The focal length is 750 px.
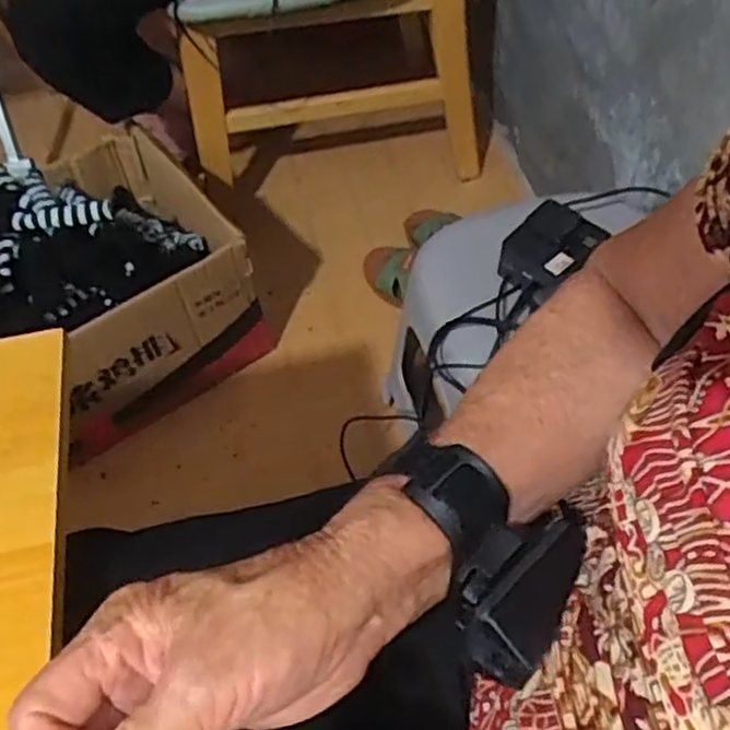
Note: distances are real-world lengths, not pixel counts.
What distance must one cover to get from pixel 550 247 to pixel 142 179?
63.5 centimetres

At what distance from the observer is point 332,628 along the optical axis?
0.251 meters

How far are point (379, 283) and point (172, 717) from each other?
898 mm

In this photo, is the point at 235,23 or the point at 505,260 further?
the point at 235,23

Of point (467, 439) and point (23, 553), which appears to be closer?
point (467, 439)

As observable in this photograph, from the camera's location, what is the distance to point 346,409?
1030 millimetres

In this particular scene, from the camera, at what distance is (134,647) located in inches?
9.93

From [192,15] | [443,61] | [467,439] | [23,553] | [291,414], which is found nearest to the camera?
[467,439]

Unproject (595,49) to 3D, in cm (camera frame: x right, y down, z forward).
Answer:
(27.7, -37.9, 89.9)

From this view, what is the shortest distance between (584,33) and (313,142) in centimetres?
54.0

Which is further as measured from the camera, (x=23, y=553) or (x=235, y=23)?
(x=235, y=23)

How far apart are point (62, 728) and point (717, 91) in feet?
2.409

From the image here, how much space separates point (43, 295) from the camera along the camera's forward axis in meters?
0.863

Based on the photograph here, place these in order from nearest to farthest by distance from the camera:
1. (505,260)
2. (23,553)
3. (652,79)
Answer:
(23,553) < (505,260) < (652,79)

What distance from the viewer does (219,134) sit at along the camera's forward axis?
43.45 inches

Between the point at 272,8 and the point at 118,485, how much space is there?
62.0cm

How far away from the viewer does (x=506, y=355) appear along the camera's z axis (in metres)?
0.342

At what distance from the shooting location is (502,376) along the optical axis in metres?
0.330

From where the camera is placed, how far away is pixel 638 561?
279mm

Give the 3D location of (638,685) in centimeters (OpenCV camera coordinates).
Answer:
(10.2, 11.9, 27.7)

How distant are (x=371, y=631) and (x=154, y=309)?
657 millimetres

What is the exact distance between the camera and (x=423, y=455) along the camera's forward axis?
0.302 m

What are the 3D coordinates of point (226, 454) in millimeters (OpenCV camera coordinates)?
(-178, 114, 960)
